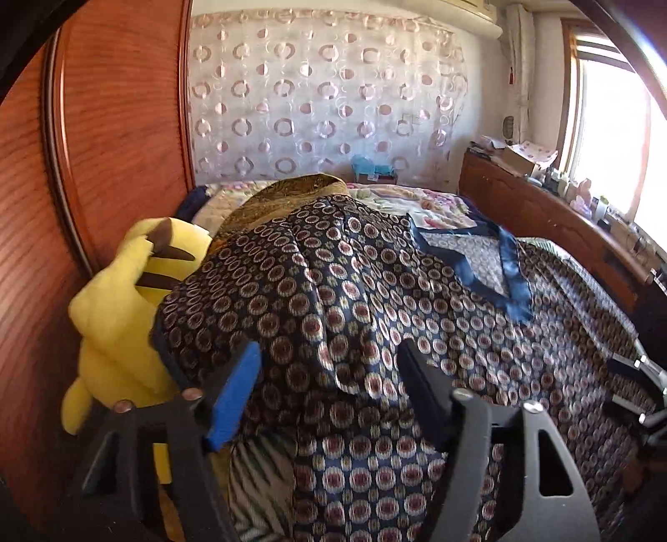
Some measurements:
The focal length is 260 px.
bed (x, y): (396, 196)
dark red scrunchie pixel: No dark red scrunchie in this image.
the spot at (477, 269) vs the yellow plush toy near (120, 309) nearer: yellow plush toy near (120, 309)
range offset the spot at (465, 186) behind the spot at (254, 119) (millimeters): 367
